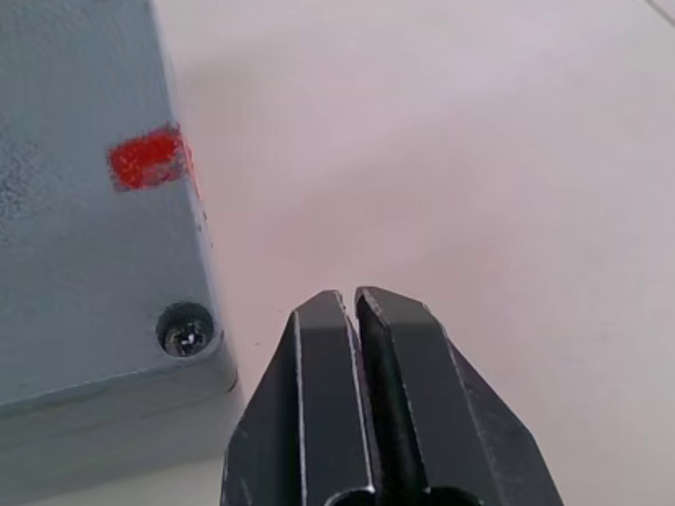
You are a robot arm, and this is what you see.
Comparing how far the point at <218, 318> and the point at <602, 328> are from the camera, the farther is the point at <602, 328>.
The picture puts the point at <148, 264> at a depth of 4 in.
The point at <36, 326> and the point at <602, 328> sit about 5 in from each other.
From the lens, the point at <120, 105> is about 4 in away.
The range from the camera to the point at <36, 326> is 3 in.
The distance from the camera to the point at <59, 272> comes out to 4 in.
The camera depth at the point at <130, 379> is 3 in.
